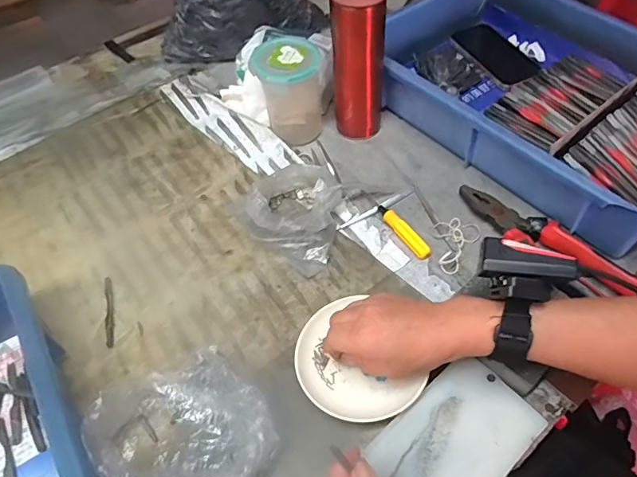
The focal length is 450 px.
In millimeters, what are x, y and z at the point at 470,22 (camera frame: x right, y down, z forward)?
(249, -342, 749)

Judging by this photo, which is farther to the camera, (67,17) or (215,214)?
(67,17)

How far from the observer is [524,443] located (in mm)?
344

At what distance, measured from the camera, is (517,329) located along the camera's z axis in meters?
0.321

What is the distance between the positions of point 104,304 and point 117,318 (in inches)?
0.94

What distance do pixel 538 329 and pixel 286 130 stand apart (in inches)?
16.13

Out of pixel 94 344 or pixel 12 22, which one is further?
pixel 12 22

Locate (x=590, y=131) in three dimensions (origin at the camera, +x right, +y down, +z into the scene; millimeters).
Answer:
(297, -114, 482)

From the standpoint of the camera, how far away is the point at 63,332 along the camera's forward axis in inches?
18.16

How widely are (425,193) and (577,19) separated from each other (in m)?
0.356

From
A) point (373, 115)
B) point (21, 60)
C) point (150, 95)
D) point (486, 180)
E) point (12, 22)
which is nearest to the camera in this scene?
point (486, 180)

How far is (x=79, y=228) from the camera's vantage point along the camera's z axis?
54.4 cm

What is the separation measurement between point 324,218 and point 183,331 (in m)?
0.181

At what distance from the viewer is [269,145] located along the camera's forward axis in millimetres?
603

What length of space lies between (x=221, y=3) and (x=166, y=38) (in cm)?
12.2

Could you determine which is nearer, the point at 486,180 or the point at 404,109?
the point at 486,180

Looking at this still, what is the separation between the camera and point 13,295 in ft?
1.311

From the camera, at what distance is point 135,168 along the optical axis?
0.593 m

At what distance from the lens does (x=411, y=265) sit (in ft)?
1.557

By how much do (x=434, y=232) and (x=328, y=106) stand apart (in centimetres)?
23.7

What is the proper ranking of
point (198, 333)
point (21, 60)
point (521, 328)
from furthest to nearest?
point (21, 60) > point (198, 333) > point (521, 328)

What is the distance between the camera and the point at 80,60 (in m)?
0.740

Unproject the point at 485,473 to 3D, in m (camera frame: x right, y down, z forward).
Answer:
(0.133, 0.186, 0.328)
